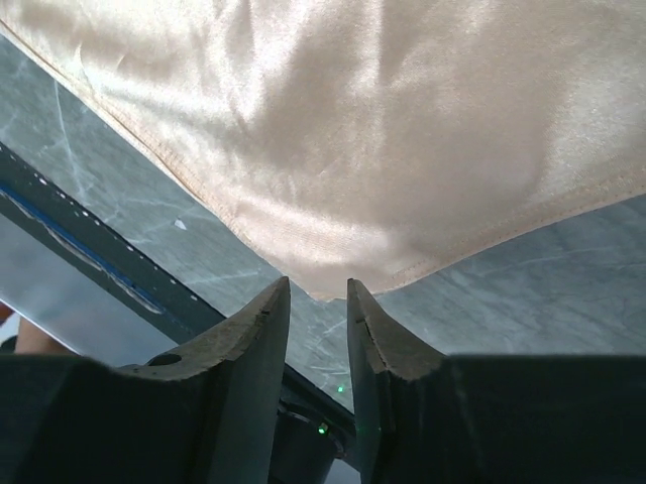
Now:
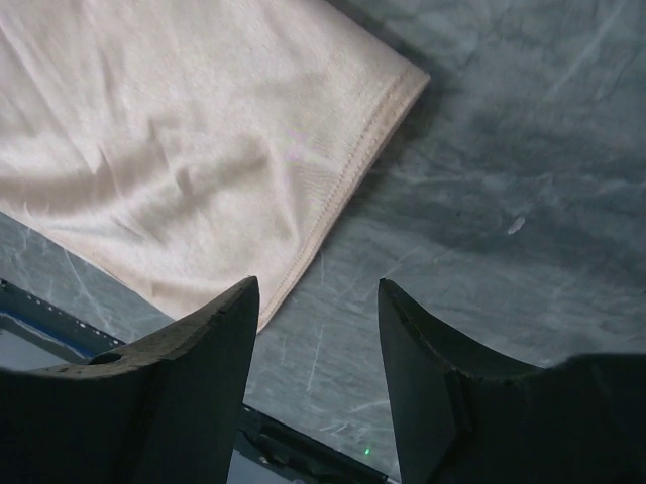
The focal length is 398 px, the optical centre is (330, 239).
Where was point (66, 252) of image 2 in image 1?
[57, 86]
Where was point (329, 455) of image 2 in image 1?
[306, 389]
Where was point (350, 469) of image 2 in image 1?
[324, 406]
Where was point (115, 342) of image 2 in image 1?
[84, 214]
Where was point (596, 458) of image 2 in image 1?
on the gripper
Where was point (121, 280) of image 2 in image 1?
[134, 149]
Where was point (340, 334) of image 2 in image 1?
[416, 296]
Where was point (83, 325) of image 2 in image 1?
[43, 181]
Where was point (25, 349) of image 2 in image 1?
out of view
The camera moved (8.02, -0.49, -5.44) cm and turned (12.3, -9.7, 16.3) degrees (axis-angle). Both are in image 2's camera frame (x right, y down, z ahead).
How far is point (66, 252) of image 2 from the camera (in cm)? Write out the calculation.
In image 1: (57, 86)
Lens distortion: small
With the camera's turn undone = (57, 86) rotated by (-12.3, 9.7, -16.3) degrees = (138, 249)
Parallax in x = 138 - 66 = 72 px
Pixels from centre = 138 - 330 = -192 px
Depth = (focal length * move right - pixels from centre * move ahead) / parallax = (398 * 8.02 - (-192) * (-5.44)) / 72 = (3191.96 - 1044.48) / 72 = 2147.48 / 72 = 29.8 cm
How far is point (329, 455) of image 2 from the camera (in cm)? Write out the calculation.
In image 1: (306, 389)
Lens distortion: small
With the camera's turn undone = (306, 389) rotated by (-12.3, 9.7, -16.3) degrees = (436, 490)
Parallax in x = 436 - 329 = 107 px
Pixels from centre = 436 - 330 = 106 px
Depth = (focal length * move right - pixels from centre * move ahead) / parallax = (398 * 8.02 - 106 * (-5.44)) / 107 = (3191.96 - (-576.64)) / 107 = 3768.6 / 107 = 35.2 cm
